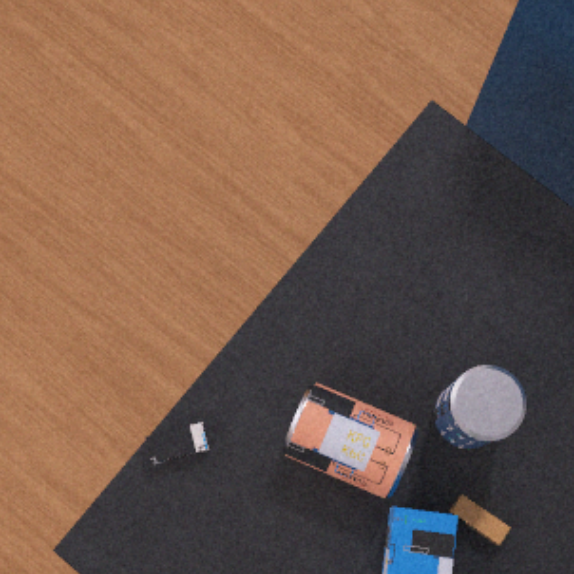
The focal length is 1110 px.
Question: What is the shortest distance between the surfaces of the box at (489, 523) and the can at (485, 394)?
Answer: 0.044m

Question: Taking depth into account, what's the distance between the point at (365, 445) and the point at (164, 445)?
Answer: 0.196m

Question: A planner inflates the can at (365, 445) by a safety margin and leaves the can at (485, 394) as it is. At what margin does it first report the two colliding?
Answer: 0.022m

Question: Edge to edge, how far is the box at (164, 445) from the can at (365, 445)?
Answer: 0.071m

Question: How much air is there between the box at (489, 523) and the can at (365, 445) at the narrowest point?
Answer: 0.058m

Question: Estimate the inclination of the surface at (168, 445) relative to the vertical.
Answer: 89°

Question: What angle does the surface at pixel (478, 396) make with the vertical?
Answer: 90°

